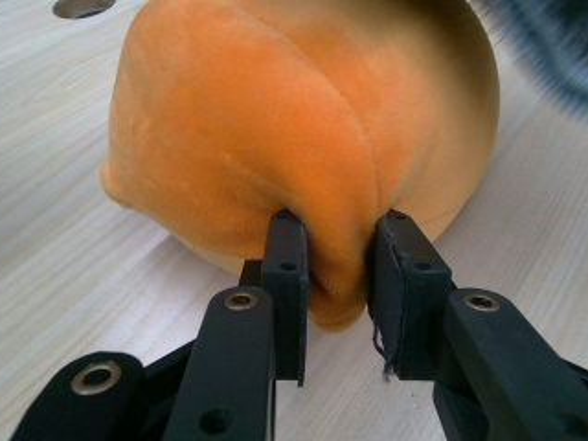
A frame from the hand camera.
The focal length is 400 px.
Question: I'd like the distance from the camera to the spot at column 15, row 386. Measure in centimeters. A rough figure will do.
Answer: 15

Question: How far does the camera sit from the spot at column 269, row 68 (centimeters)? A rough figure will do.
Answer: 8

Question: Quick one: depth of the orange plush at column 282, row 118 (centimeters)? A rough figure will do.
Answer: 8

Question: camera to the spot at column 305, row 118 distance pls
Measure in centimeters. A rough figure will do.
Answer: 8

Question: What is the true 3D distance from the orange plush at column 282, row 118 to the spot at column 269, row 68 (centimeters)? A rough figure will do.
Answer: 1

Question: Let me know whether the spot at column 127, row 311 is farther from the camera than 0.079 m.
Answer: Yep

